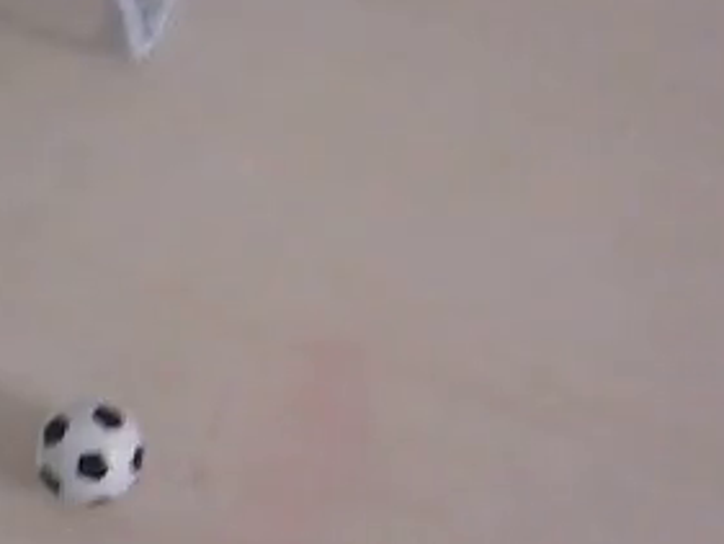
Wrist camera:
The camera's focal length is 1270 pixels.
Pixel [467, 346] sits 18.0 inches from the camera.
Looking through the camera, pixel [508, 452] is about 17.2 inches away.
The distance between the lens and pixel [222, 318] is 18.3 inches.
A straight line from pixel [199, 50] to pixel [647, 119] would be 7.2 inches long.
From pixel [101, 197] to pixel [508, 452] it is 7.3 inches.
